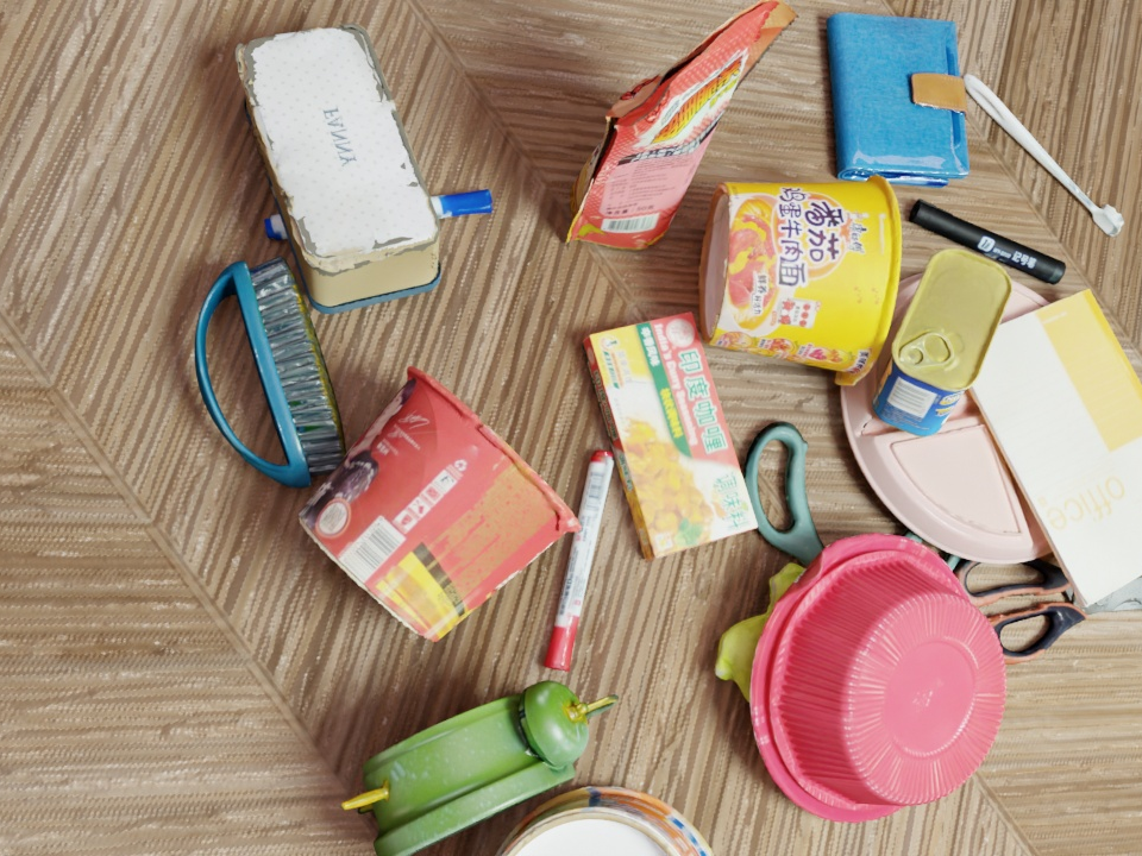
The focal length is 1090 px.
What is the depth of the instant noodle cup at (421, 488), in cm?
63.6
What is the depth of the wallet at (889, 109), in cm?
84.1
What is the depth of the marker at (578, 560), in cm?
71.0
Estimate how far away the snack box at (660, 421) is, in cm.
73.8
